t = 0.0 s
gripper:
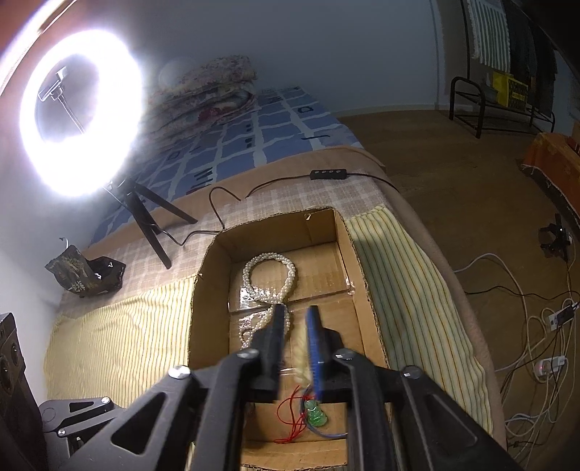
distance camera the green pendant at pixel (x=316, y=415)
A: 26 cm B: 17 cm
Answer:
B
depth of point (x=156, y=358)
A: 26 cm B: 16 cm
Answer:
A
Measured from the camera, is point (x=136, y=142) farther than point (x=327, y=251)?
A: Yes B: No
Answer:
A
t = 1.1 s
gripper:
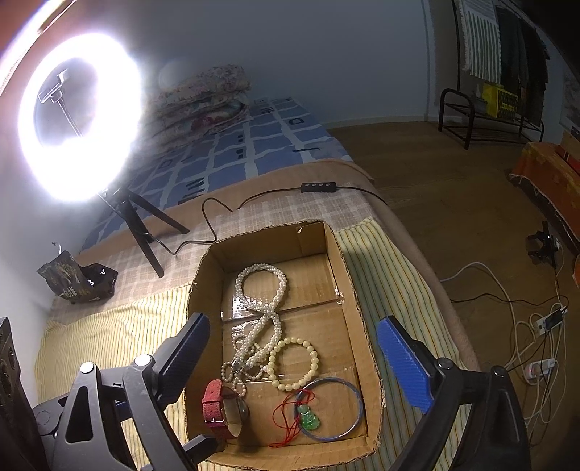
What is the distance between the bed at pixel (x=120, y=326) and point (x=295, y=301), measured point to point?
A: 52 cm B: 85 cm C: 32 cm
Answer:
C
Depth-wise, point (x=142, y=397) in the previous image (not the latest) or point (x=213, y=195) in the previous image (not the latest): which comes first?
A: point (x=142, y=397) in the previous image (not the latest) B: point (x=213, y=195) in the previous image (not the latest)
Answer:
A
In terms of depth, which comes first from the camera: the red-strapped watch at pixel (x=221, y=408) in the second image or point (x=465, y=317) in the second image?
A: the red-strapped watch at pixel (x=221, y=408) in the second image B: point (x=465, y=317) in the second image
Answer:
A
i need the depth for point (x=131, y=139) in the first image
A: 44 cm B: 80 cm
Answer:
B
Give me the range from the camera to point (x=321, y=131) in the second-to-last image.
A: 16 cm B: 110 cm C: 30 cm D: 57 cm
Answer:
D
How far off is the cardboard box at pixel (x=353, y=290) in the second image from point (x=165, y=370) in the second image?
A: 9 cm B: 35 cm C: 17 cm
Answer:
C
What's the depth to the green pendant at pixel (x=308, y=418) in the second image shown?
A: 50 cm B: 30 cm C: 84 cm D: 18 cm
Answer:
D
